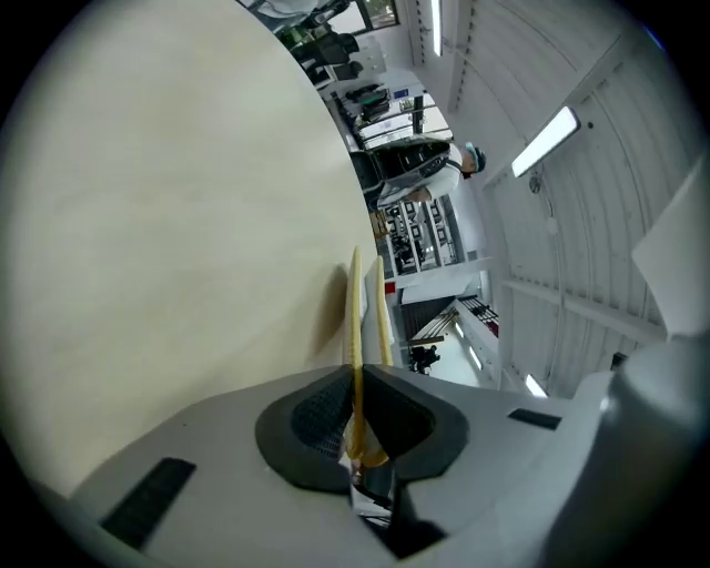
### Check whether the distance from the camera to the spot at pixel (x=497, y=252) is below 2 m. True or false?
false

### Please tell me the depth of the spot at pixel (x=449, y=210) as seen from the camera.
~2.65 m

### Would you say the spot at pixel (x=439, y=240) lies more than 1.3 m from where the camera is? True or false?
true

### Please report the distance between the lens and the spot at pixel (x=412, y=245).
~2.83 m

### Tell me the distance from the viewpoint to the spot at pixel (x=282, y=222).
~0.18 m

